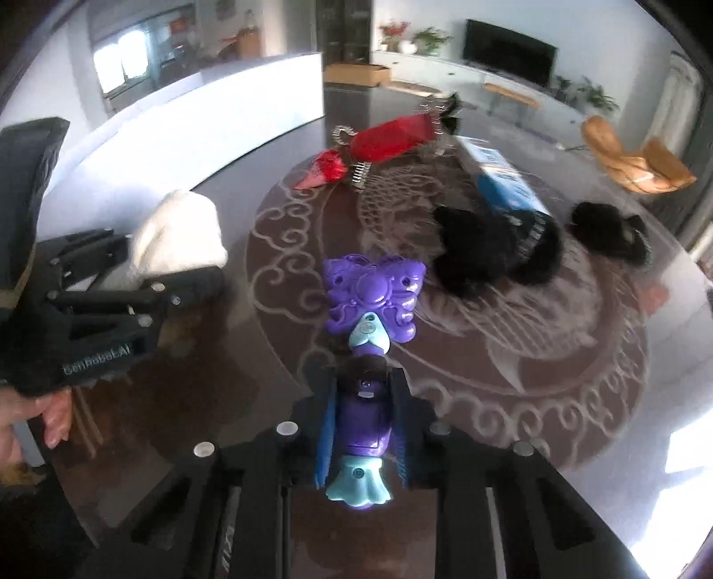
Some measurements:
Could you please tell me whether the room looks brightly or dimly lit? Brightly lit
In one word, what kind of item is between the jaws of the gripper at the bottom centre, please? Toy
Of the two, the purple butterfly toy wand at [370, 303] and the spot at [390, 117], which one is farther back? The spot at [390, 117]
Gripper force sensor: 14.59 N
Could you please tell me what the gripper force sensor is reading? The gripper force sensor reads 14.59 N.
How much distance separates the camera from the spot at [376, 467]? 9.6 cm
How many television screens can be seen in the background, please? Just one
